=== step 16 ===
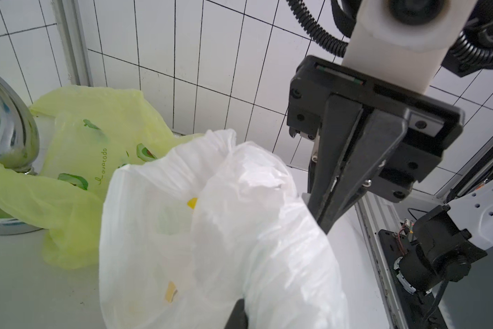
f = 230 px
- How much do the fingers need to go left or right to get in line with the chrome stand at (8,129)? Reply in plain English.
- 30.9 centimeters left, more or less.
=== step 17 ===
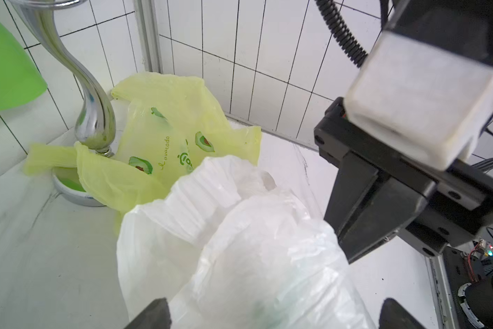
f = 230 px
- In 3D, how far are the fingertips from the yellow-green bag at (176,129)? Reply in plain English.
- 31.1 centimeters, roughly.
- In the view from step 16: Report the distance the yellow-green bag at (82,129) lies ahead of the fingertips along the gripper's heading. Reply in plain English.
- That'd be 24.8 centimeters.
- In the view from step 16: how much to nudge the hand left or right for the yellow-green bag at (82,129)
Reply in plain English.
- Best guess: 25.3 centimeters left.
